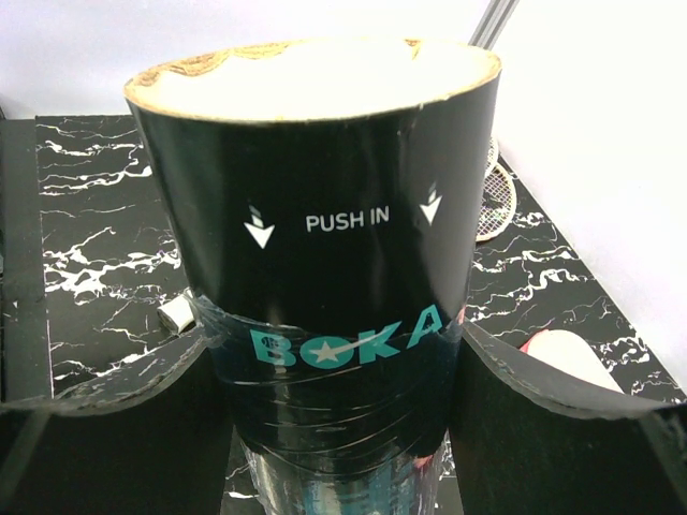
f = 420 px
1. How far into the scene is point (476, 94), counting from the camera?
Roughly 6 centimeters.
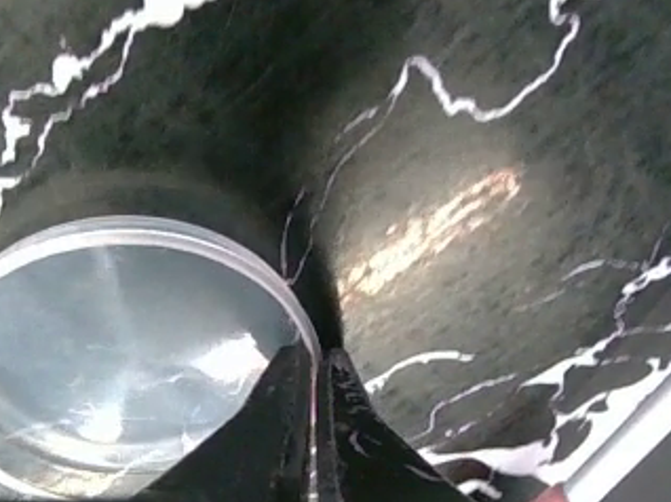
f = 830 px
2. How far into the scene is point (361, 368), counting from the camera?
Roughly 15 centimeters.
